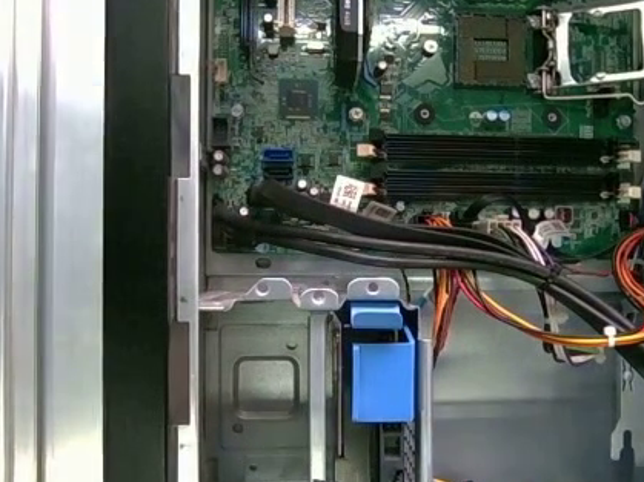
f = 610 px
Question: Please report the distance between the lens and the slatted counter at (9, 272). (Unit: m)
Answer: 0.356 m.

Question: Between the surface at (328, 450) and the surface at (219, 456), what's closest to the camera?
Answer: The surface at (328, 450).

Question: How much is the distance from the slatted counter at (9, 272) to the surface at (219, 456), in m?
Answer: 0.159 m.

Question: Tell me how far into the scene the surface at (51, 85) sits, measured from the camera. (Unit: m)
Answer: 0.361 m.

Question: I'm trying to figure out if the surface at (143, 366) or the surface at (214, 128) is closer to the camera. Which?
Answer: The surface at (143, 366).

